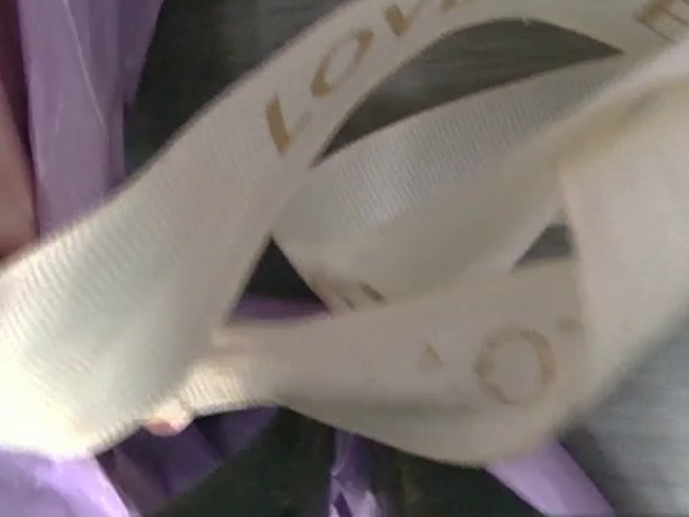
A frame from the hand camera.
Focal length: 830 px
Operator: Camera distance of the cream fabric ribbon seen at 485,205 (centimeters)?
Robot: Somewhere near 11.4 cm.
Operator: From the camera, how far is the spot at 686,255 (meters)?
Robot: Approximately 0.075 m.
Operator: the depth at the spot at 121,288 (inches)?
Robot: I'd estimate 3.3 in.
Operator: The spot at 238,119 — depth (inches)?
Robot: 3.4 in or so.
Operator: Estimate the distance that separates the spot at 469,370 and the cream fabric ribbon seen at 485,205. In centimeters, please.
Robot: They're about 3.0 cm apart.
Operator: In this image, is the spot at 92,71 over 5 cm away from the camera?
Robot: yes
